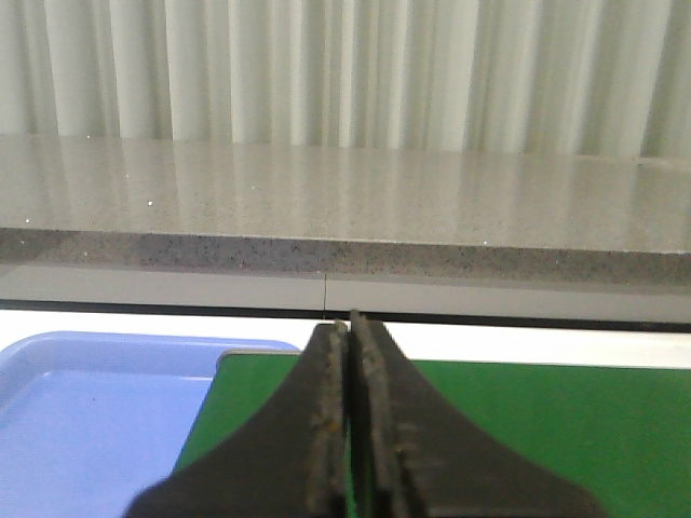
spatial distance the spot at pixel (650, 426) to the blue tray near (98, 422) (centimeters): 39.4
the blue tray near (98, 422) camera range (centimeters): 42.1
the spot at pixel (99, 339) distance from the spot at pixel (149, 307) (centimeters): 12.8
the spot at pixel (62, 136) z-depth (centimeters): 112.8
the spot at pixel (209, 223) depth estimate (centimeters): 61.0
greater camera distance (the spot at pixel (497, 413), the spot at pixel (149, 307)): spot at pixel (149, 307)
